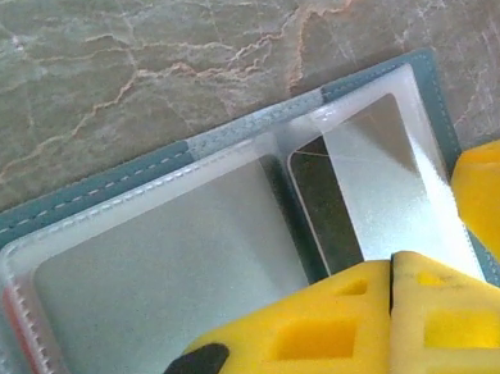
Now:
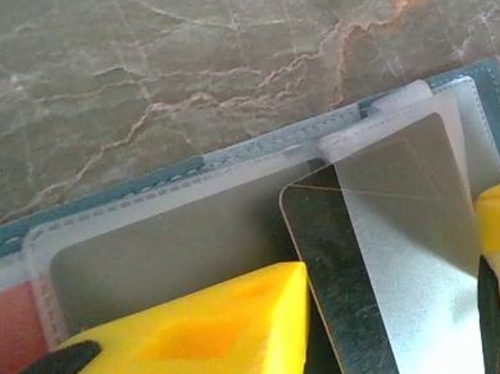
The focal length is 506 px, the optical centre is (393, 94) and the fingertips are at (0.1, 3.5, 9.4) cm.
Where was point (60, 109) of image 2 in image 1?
[57, 70]
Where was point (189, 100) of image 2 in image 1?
[170, 69]
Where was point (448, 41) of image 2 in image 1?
[391, 31]
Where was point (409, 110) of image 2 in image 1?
[370, 90]
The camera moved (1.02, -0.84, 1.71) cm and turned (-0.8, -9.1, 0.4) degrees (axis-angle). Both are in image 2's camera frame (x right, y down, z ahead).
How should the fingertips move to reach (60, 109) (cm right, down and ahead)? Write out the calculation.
In image 1: (57, 70)
Lens distortion: small
With the camera's turn undone = (57, 70) rotated by (0.8, 9.1, -0.4) degrees = (162, 67)
Parallax in x = 162 - 60 = 102 px
Pixels from centre = 162 - 393 = -231 px
Depth = (focal length * move right - pixels from centre * move ahead) / parallax = (506 * 1.02 - (-231) * 1.71) / 102 = (516.12 - (-395.01)) / 102 = 911.13 / 102 = 8.9 cm
Right of the camera = (x - centre x) * depth / focal length = (60 - 393) * 8.9 / 506 = -5.9 cm
Down from the camera = (y - centre y) * depth / focal length = (109 - 94) * 8.9 / 506 = 0.3 cm
From the fingertips = (right, down, depth) - fingertips = (-5.9, 0.3, 8.9) - (0.1, 3.5, 9.4) = (-6.0, -3.2, -0.5) cm
Between the fingers? no
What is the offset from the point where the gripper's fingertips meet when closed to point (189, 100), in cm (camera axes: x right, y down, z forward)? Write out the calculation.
In image 1: (170, 69)
Lens distortion: small
With the camera's turn undone = (170, 69) rotated by (0.8, 9.1, -0.4) degrees = (260, 65)
Parallax in x = 260 - 189 = 71 px
Pixels from centre = 260 - 393 = -133 px
Depth = (focal length * move right - pixels from centre * move ahead) / parallax = (506 * 1.02 - (-133) * 1.71) / 71 = (516.12 - (-227.43)) / 71 = 743.55 / 71 = 10.5 cm
Right of the camera = (x - centre x) * depth / focal length = (189 - 393) * 10.5 / 506 = -4.2 cm
Down from the camera = (y - centre y) * depth / focal length = (100 - 94) * 10.5 / 506 = 0.1 cm
From the fingertips = (right, down, depth) - fingertips = (-4.2, 0.1, 10.5) - (0.1, 3.5, 9.4) = (-4.3, -3.4, 1.1) cm
Between the fingers? no
